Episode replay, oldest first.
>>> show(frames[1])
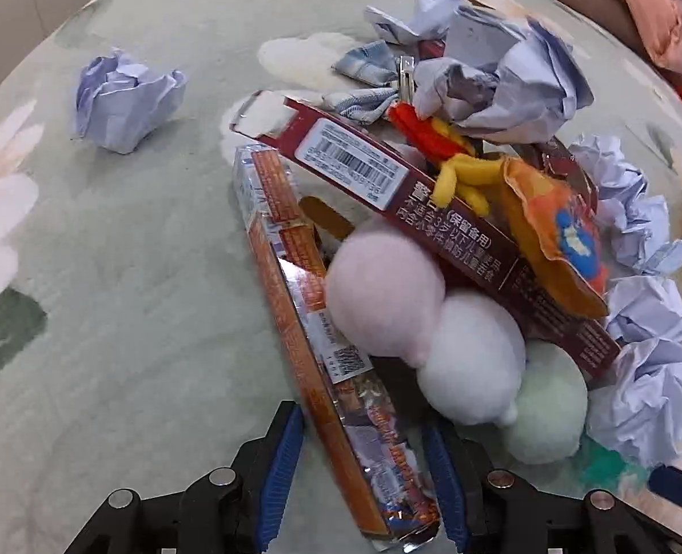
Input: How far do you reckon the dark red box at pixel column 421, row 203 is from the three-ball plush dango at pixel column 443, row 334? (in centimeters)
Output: 3.8 centimetres
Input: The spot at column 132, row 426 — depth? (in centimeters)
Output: 10.3 centimetres
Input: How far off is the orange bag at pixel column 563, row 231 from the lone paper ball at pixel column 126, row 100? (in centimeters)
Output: 17.8 centimetres
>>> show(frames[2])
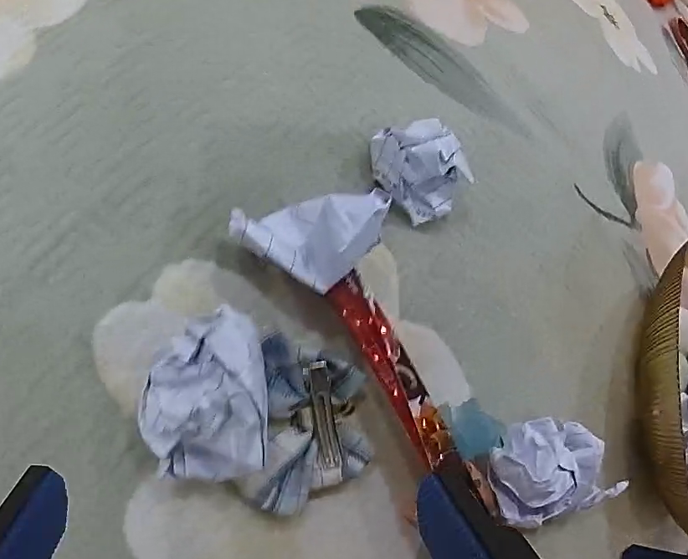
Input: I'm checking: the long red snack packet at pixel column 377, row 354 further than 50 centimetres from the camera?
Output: no
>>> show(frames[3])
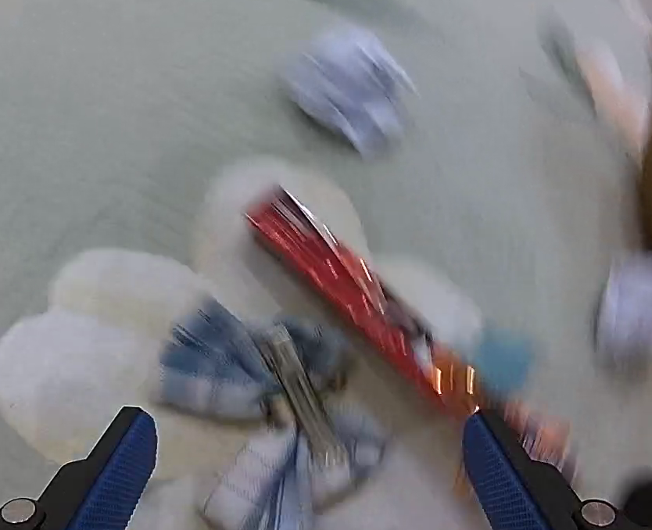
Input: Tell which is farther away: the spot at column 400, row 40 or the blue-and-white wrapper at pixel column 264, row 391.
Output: the spot at column 400, row 40
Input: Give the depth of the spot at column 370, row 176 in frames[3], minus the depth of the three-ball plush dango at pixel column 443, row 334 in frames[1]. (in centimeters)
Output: 12.2 centimetres
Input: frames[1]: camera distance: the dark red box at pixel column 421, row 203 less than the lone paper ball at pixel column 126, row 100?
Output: yes
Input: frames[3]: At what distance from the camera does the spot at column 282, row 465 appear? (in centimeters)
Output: 14.0 centimetres
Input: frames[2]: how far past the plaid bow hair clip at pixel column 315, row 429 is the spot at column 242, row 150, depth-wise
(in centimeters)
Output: 3.4 centimetres
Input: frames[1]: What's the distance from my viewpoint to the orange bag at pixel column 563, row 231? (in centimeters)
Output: 8.7 centimetres
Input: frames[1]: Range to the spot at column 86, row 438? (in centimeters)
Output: 9.7 centimetres
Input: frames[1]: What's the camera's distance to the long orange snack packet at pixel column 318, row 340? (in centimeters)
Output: 10.8 centimetres
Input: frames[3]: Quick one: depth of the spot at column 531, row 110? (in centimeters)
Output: 30.0 centimetres
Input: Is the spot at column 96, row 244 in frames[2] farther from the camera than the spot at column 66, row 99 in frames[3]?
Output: yes
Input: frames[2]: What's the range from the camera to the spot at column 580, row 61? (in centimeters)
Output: 46.4 centimetres
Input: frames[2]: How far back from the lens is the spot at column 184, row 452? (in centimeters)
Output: 17.7 centimetres
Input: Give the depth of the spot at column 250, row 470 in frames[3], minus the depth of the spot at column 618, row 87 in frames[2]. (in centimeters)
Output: -35.8 centimetres
